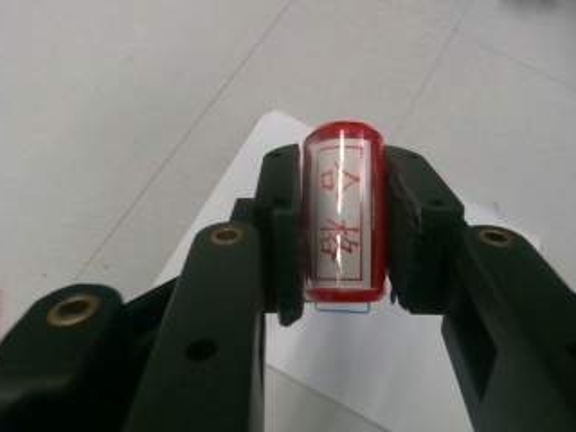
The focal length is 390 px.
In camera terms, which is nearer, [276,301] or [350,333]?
[276,301]

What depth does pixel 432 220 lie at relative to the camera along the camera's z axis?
80 mm

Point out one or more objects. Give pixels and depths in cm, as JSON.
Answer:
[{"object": "paper", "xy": [400, 360], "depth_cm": 16.3}, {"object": "red stamp", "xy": [341, 216], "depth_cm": 10.1}]

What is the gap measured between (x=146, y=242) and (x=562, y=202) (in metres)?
0.204

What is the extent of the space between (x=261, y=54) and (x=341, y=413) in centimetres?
18.3

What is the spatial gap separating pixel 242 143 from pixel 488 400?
0.162 meters

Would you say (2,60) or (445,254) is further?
(2,60)

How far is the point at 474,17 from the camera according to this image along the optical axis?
229mm

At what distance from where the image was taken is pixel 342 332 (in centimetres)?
16.7

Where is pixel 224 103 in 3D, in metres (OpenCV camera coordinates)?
(-0.033, -0.059, 0.207)

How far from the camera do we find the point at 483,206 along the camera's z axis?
187mm

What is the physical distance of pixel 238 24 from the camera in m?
0.224

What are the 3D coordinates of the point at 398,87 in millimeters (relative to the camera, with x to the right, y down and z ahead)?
(61, -71, 211)

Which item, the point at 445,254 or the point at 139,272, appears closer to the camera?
the point at 445,254

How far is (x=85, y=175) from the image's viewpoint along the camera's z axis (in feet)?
0.636

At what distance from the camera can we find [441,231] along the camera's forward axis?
8.0 centimetres

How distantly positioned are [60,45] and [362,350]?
222 millimetres

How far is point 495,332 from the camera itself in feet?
0.203
